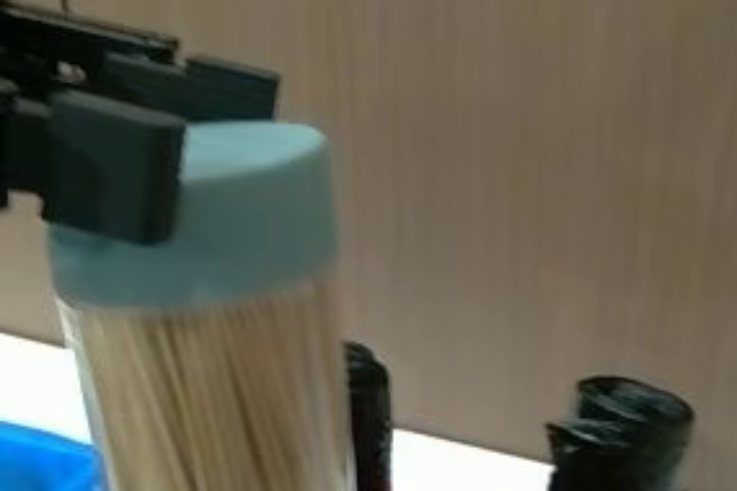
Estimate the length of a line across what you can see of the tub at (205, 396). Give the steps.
Physical size ≈ 4.6 cm
Edges: (80, 385), (345, 364)
Size in pixels = sqrt((345 - 80)^2 + (385 - 364)^2) = 266 px
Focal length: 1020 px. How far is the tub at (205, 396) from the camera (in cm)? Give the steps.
Depth = focal length * physical size / size in pixels = 1020 * 4.6 / 266 = 17.6 cm
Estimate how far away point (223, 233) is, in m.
0.15
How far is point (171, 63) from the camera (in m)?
0.20
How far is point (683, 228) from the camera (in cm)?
55.2
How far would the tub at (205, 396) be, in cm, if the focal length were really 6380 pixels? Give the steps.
Depth = focal length * physical size / size in pixels = 6380 * 4.6 / 266 = 110.3 cm
